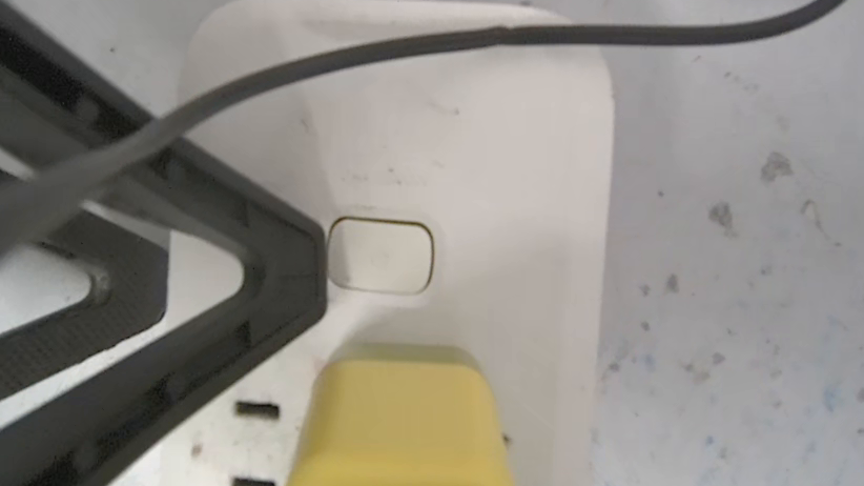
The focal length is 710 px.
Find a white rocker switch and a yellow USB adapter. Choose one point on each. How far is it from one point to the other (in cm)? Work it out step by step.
White rocker switch: pixel (381, 256), depth: about 11.6 cm
Yellow USB adapter: pixel (393, 471), depth: about 7.4 cm
Gap in the image plane: about 1.8 cm
Depth gap = 11.6 - 7.4 = 4.2 cm
Distance = sqrt(gap in the image plane^2 + depth gap^2) = sqrt(1.8^2 + 4.2^2) = 4.6 cm
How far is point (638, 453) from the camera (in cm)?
14.3
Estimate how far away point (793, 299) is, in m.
0.139
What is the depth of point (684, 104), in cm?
13.9
